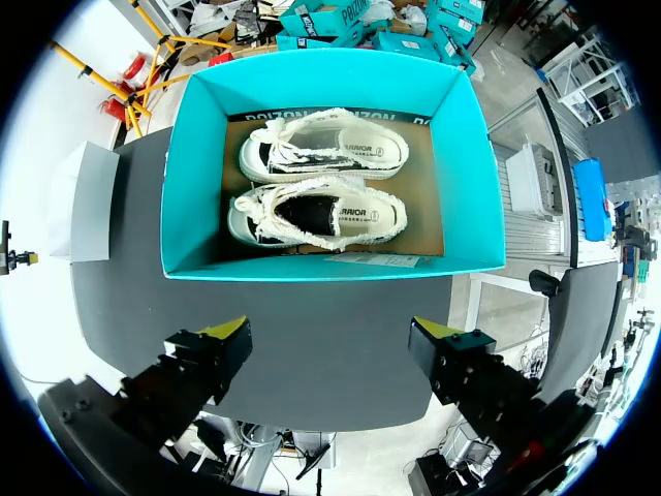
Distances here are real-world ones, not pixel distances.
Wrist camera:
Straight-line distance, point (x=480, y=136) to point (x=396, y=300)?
About 287 millimetres
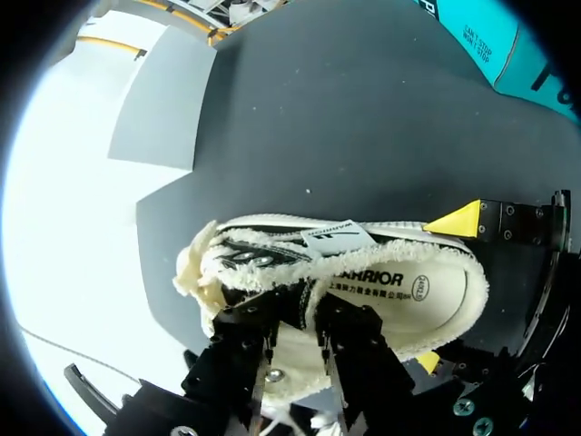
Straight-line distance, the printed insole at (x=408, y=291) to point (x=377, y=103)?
About 154 millimetres
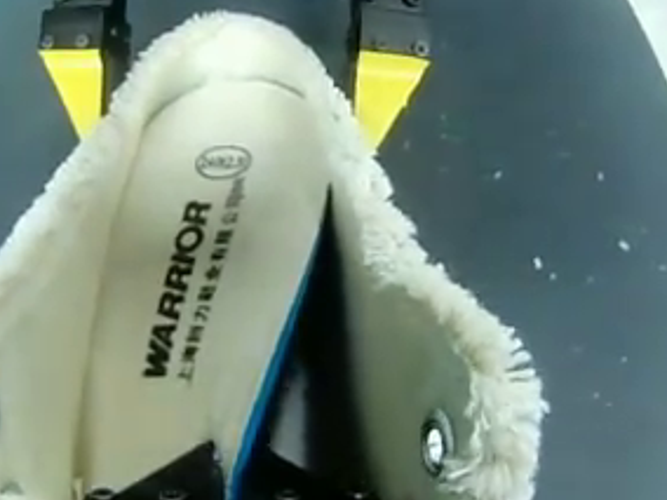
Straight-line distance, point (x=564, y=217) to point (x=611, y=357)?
About 54 millimetres
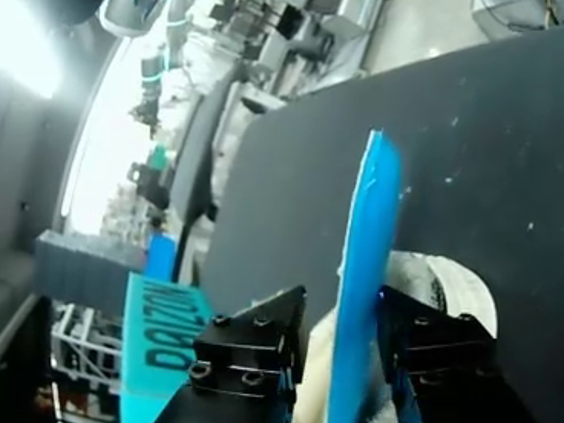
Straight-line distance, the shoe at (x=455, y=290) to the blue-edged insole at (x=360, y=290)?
About 62 millimetres
